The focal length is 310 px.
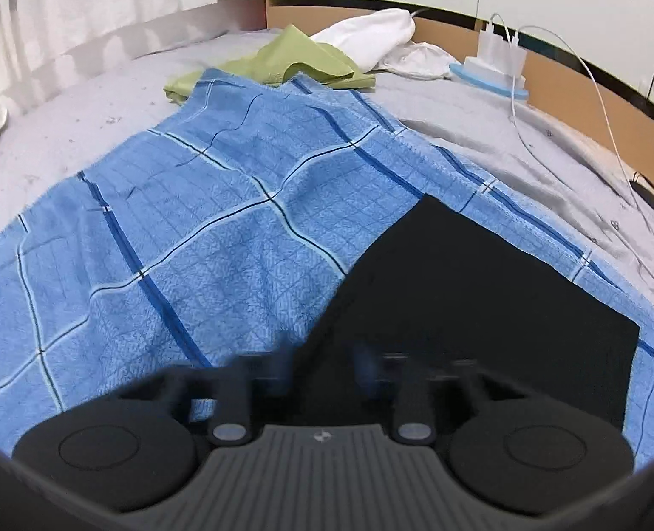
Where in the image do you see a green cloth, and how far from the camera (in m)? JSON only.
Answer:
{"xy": [284, 62], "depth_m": 0.366}

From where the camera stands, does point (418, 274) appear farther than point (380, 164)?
No

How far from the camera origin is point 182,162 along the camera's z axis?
10.21 inches

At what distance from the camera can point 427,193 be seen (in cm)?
24.6

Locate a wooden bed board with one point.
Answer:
(582, 91)

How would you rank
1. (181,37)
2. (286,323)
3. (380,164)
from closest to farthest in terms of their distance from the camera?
(286,323), (380,164), (181,37)

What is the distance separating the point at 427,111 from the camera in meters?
0.355

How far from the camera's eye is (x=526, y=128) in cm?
36.7

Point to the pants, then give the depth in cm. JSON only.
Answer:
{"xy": [475, 300], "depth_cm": 18.0}

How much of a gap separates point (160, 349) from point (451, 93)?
505mm

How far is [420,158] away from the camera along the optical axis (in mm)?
260

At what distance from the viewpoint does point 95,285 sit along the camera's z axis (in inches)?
6.81

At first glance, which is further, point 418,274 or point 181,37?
point 181,37

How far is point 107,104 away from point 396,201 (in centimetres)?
65.6

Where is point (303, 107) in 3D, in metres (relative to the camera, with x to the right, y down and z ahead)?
(-0.023, -0.153, 0.281)

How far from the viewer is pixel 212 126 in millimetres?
290

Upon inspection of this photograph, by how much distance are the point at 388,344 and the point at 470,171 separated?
0.184 m

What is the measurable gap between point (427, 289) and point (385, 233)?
5.1 cm

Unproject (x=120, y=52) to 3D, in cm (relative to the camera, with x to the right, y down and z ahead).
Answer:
(-78.9, -81.4, 81.8)

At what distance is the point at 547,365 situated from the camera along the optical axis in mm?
148
